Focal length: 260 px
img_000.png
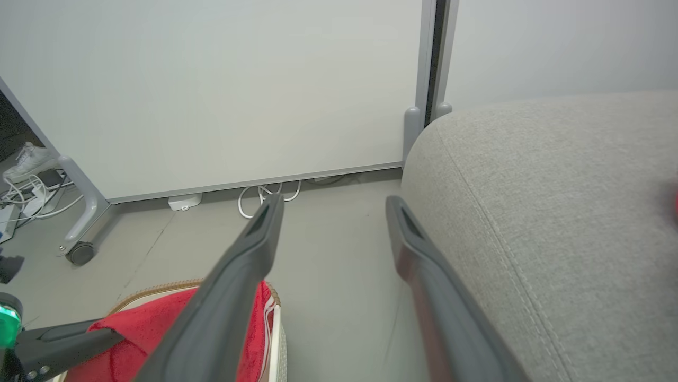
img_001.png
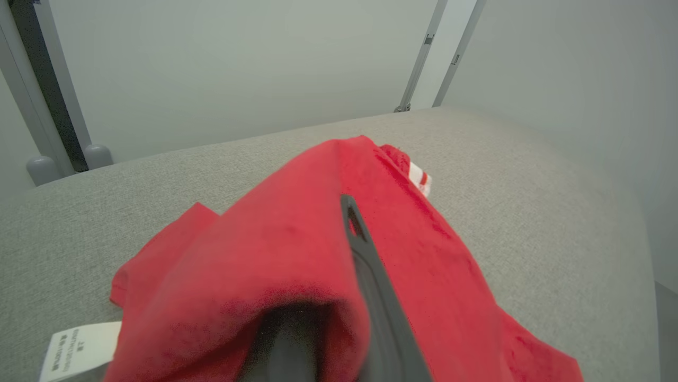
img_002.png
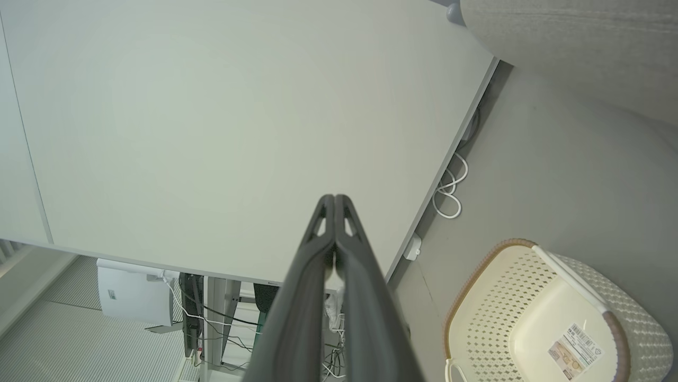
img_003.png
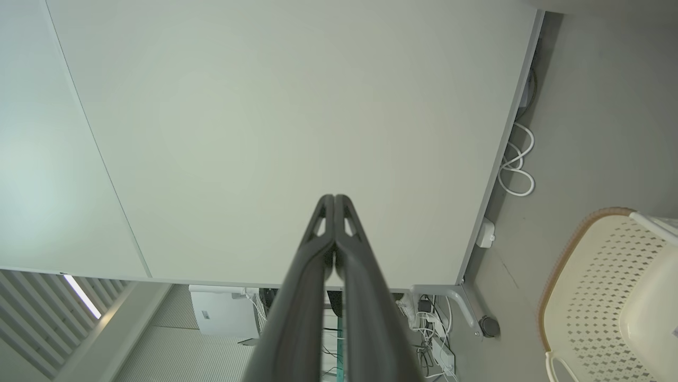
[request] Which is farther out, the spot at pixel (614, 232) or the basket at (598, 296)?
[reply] basket at (598, 296)
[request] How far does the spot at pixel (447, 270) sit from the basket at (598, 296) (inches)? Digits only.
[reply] 20.7
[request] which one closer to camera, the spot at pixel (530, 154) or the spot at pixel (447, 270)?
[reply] spot at pixel (530, 154)
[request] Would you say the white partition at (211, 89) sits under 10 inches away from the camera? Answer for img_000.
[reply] No.
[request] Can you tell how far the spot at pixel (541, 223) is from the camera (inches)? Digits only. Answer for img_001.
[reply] 12.1
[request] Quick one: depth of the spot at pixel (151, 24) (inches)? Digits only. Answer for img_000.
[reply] 19.7
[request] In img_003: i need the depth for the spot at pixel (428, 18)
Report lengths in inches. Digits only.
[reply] 22.2
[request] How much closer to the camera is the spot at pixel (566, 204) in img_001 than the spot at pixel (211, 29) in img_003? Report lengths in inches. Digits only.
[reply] 8.5
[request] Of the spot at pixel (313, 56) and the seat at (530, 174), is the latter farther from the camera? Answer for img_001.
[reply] No.
